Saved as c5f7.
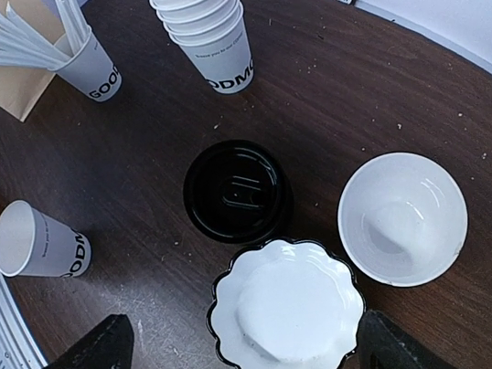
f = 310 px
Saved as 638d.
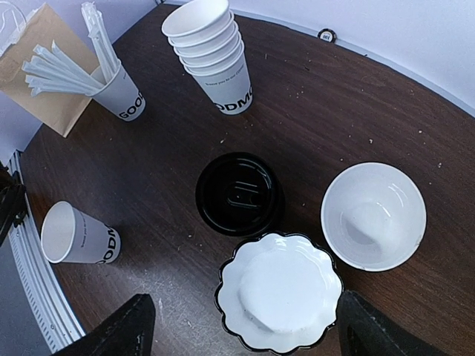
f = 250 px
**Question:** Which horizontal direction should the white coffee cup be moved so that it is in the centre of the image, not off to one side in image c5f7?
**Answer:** right

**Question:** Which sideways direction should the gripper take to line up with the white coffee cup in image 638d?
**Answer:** left

